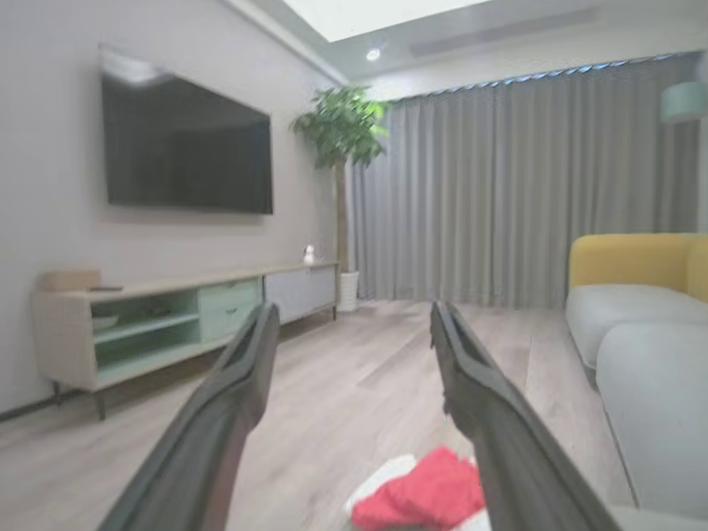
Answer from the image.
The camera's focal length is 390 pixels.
Q1. Tell me how far into the scene point <497, 136> sits, measured from the camera. [centimeters] A rough figure will do.
A1. 364

Q2. Point <188, 348> is how far from point <497, 136>, in centimeters? A rough figure will do.
A2. 320

Q3. Answer this for the image: point <188, 348> closer to the camera than point <371, 403>? (Y/N)
A3. N

Q4. Figure out whether point <641, 121> or point <412, 108> is nearer the camera.
A4. point <641, 121>

Q5. is point <251, 360> nearer to camera compared to point <27, 49>
(Y/N)
A5. Y

Q6. Distance from point <641, 121> to point <251, 360>, in centimeters? A rough figure will do.
A6. 408

